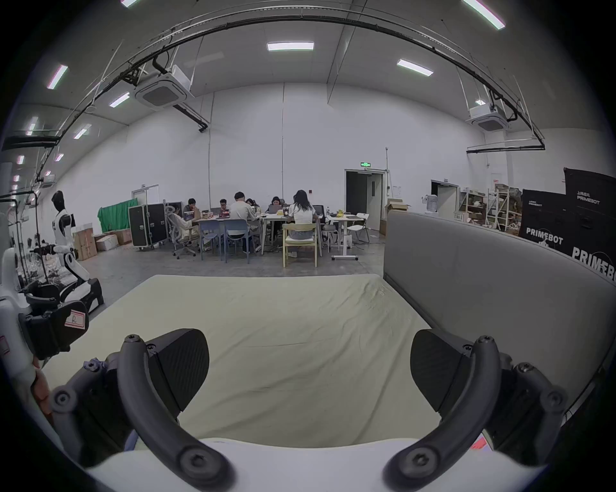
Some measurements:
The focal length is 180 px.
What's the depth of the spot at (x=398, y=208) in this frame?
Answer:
Looks like 5.49 m.
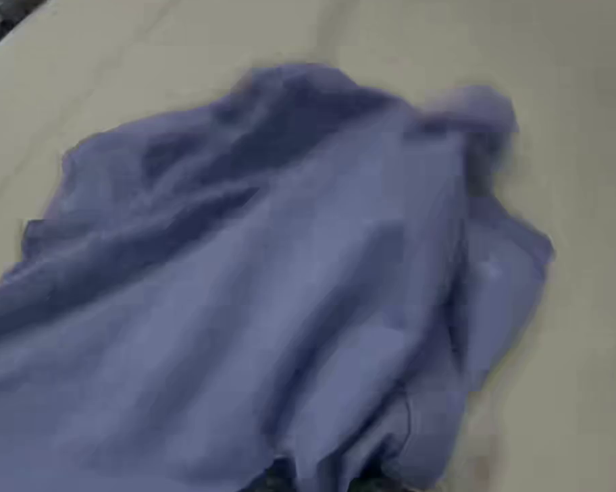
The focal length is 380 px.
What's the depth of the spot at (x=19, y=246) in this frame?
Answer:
Looks like 0.26 m.
